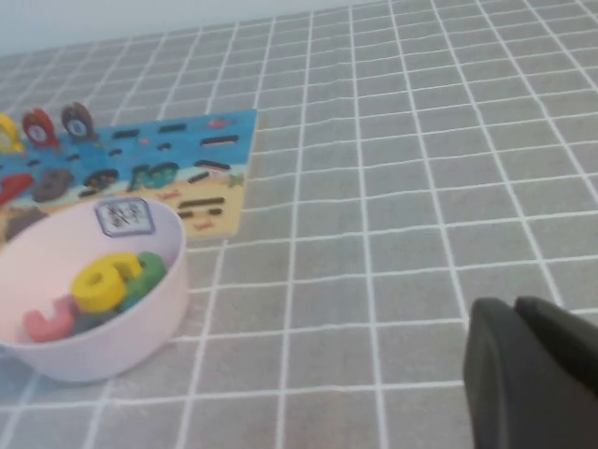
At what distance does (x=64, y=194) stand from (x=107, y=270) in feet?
0.528

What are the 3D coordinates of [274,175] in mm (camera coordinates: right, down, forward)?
(-13, -42, 424)

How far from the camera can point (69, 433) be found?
0.280 metres

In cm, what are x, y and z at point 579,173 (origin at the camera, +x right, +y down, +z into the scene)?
(18.8, -3.8, 37.2)

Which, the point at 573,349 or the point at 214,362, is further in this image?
the point at 214,362

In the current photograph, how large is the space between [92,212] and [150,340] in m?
0.097

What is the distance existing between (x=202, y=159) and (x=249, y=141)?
42 mm

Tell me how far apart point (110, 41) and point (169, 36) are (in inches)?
3.21

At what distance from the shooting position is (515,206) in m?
0.356

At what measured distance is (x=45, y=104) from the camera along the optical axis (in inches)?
23.61

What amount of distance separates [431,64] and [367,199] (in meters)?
0.215

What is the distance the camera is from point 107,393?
295mm

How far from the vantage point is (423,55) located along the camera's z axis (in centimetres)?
54.9

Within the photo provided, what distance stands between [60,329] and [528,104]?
0.376 meters

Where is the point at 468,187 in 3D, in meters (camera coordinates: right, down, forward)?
(0.118, -0.029, 0.378)

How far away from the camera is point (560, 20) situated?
0.565m

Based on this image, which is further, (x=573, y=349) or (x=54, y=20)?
(x=54, y=20)

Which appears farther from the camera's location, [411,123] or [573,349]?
[411,123]

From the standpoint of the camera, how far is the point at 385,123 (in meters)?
0.458

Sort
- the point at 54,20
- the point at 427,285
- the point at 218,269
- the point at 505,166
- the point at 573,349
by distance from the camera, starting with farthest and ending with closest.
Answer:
1. the point at 54,20
2. the point at 505,166
3. the point at 218,269
4. the point at 427,285
5. the point at 573,349

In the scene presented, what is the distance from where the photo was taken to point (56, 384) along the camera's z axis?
0.306m

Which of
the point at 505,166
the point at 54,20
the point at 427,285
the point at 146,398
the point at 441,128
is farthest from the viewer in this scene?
the point at 54,20

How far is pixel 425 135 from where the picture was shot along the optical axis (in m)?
0.437
